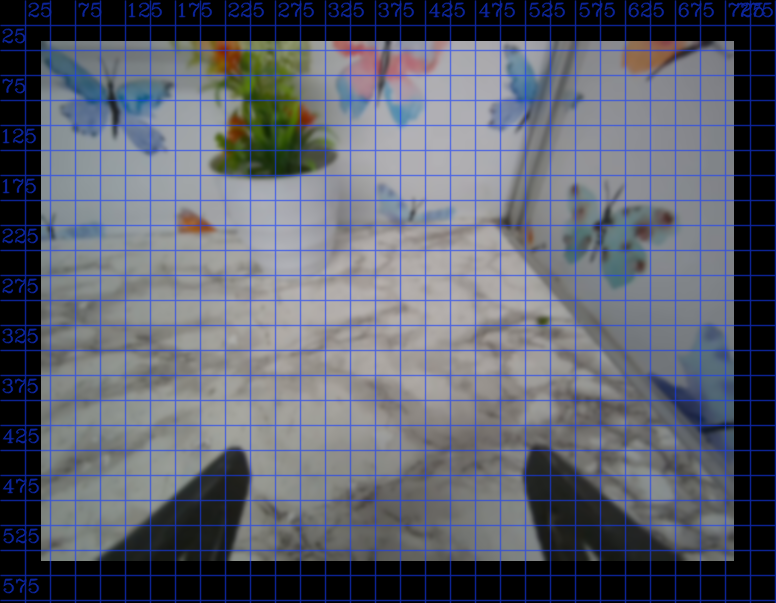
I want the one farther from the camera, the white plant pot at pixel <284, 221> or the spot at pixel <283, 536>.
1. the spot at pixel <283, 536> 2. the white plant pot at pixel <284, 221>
2
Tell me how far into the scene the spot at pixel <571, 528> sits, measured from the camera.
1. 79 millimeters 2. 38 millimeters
1
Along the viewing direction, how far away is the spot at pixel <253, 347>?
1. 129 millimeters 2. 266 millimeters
2
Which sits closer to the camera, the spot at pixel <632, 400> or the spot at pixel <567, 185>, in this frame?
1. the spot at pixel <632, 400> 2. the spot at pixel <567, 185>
1
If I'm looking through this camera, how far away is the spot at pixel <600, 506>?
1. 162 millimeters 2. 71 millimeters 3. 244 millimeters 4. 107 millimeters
2
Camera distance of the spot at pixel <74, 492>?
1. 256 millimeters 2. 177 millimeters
2
